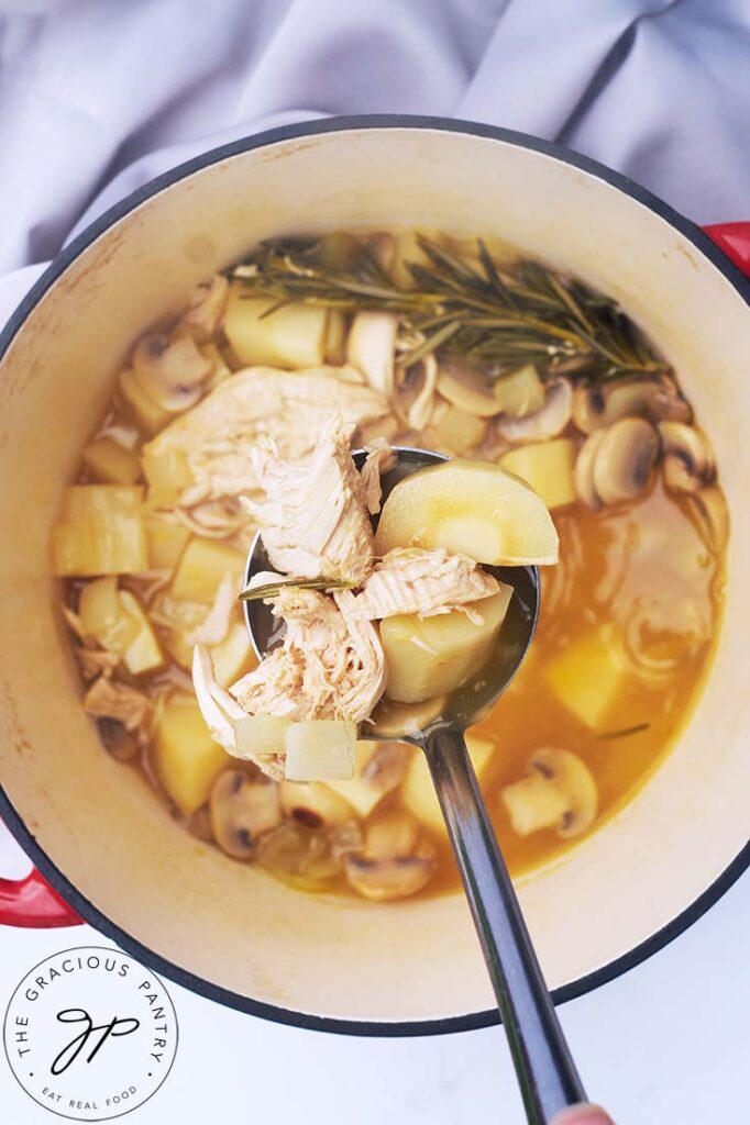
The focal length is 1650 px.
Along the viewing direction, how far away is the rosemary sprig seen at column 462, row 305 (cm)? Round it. 54 cm
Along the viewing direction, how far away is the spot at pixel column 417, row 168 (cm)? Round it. 51 cm
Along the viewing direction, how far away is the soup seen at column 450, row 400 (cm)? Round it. 54 cm
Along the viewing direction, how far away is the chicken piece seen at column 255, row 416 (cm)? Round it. 54 cm
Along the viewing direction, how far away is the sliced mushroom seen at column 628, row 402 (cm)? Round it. 54 cm
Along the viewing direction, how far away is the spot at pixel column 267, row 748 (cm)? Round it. 45 cm
